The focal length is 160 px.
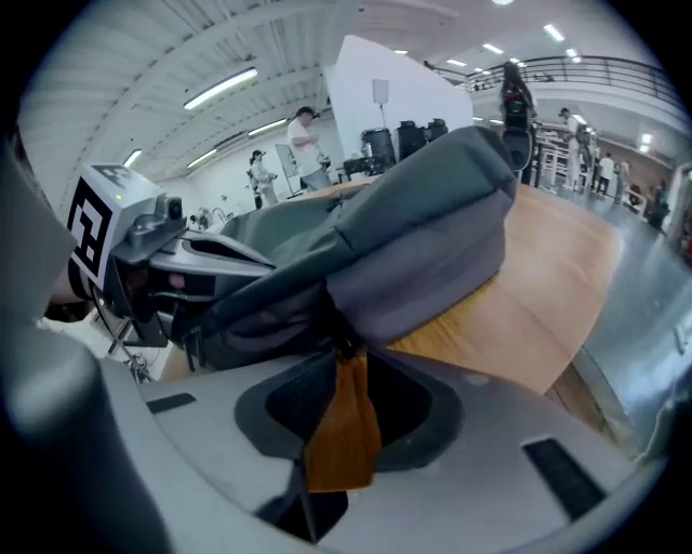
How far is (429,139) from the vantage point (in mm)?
2737

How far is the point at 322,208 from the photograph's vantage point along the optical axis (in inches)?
11.23

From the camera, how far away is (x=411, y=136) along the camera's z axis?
2.65 m
